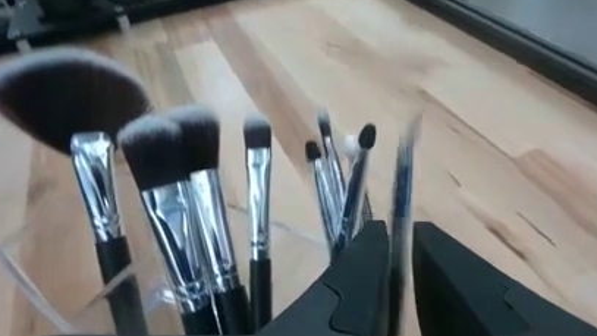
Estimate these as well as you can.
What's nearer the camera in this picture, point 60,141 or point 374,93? Point 60,141
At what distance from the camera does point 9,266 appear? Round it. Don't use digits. Thirty centimetres
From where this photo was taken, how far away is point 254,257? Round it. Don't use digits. Seventeen centimetres
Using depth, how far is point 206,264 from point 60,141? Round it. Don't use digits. Eight centimetres
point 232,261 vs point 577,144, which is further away Point 577,144
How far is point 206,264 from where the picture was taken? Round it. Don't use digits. Eighteen centimetres
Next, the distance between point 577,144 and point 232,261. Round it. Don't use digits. Twenty-five centimetres
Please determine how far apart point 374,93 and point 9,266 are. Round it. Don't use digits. Twenty-eight centimetres
